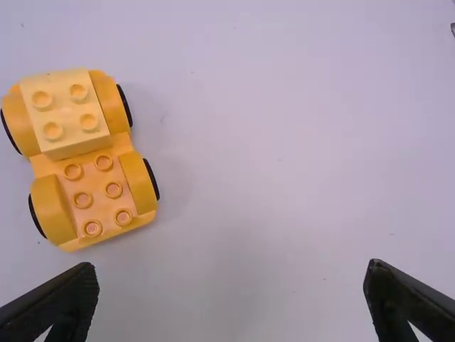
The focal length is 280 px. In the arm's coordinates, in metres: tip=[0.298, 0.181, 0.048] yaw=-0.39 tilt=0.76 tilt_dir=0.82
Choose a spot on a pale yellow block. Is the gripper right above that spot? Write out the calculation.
Pale yellow block: at (64, 108)
Spot straight below the gripper: (187, 262)
Error right in the image ≈ -0.069 m
Error up in the image ≈ 0.075 m
Image right, in the arm's axes = (cos(yaw), sin(yaw)) = (cos(-0.39), sin(-0.39)) = (0.925, -0.380)
Image up, in the arm's axes = (-sin(yaw), cos(yaw)) = (0.380, 0.925)
Move = error right × image right + error up × image up = -0.069 × (0.925, -0.380) + 0.075 × (0.380, 0.925) = (-0.035, 0.096) m
New position = tip + move = (0.298, 0.181) + (-0.035, 0.096) = (0.263, 0.277) m
Distance to move = √((-0.035)² + 0.096²) = 0.102 m
Lined up (within 0.02 m)? 0.102 ≥ 0.02, so no
